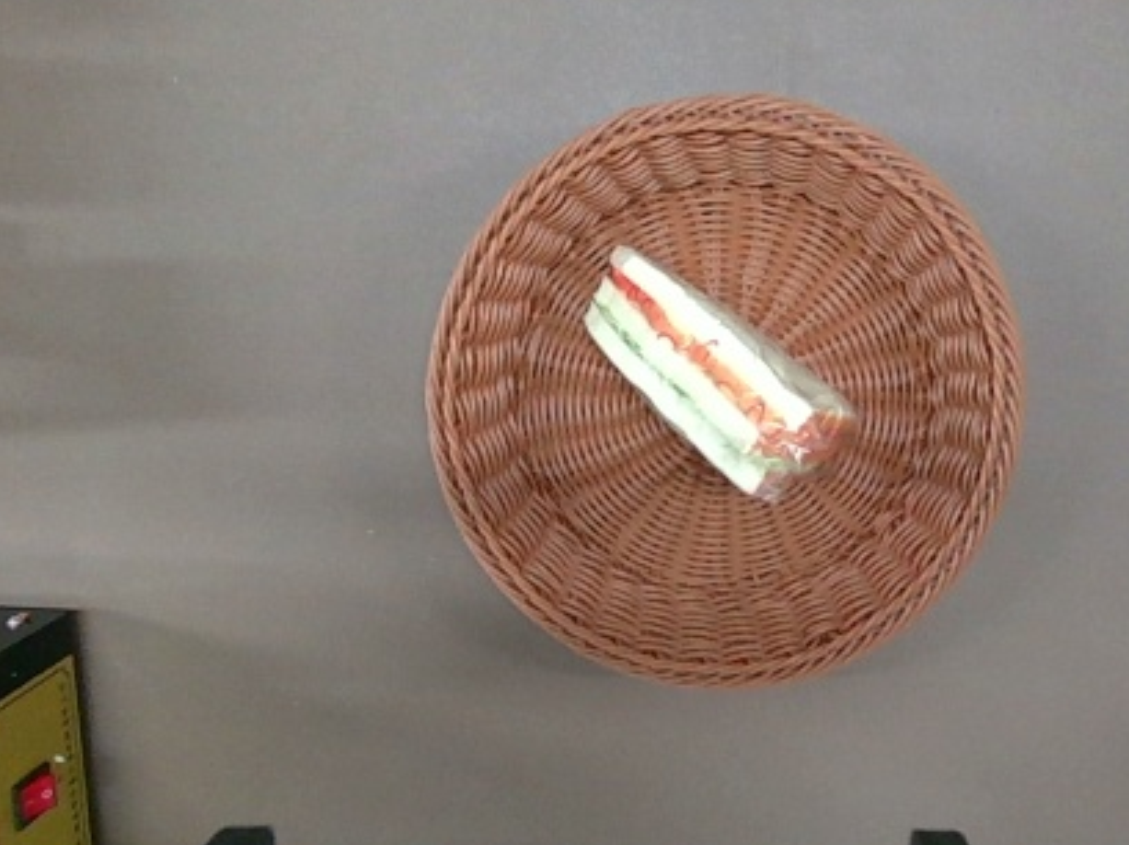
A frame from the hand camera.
object width the basket: 11.5 inches.
